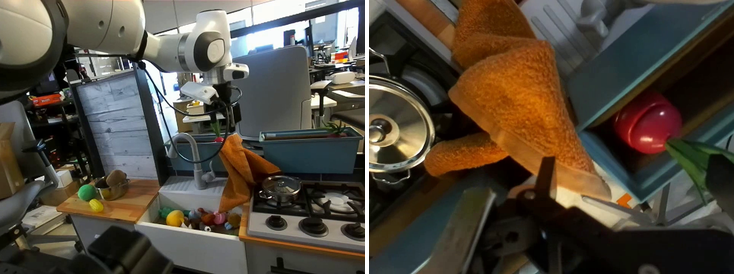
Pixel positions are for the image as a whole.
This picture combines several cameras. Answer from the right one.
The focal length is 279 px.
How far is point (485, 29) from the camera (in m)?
0.266
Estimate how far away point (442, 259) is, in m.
0.078
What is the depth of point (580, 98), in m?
0.232
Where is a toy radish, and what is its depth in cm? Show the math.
Pixel: (650, 124)
Edge pixels: (627, 145), (670, 102)
Span in the image = sqrt((670 - 627)^2 + (145 - 102)^2) = 61 px
Physical span: about 4.7 cm
Distance = focal length * physical span / span in the image = 279 * 4.7 / 61 = 21.5 cm
